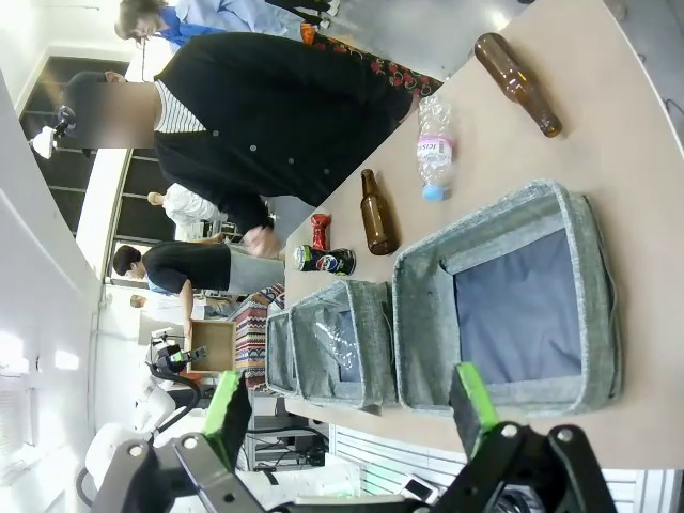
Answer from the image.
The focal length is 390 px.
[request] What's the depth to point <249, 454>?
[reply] 214.1 cm.
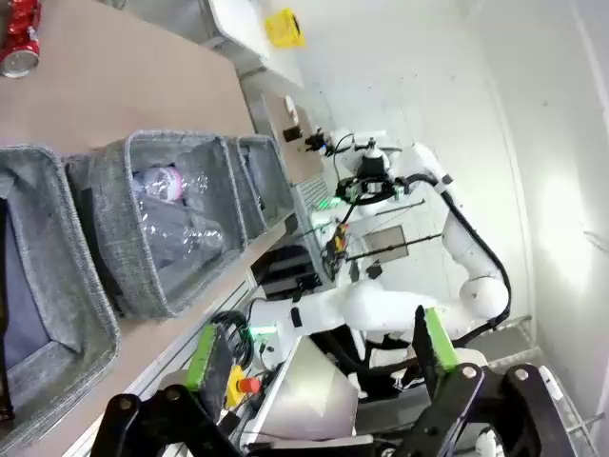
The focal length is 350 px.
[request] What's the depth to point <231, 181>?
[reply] 59.4 cm.
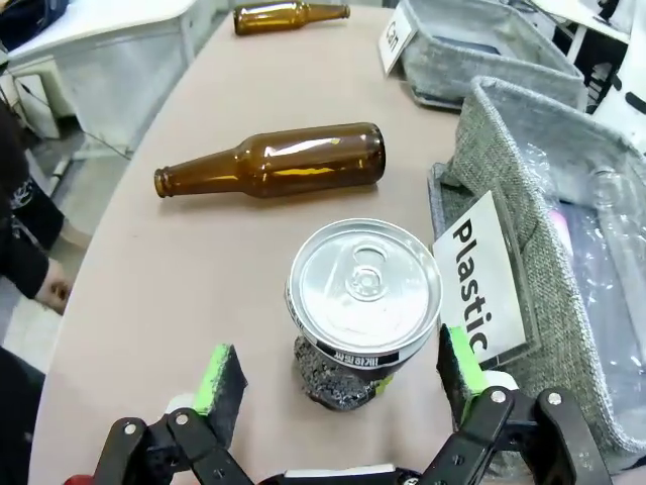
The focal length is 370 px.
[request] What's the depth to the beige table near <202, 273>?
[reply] 26.8 cm.
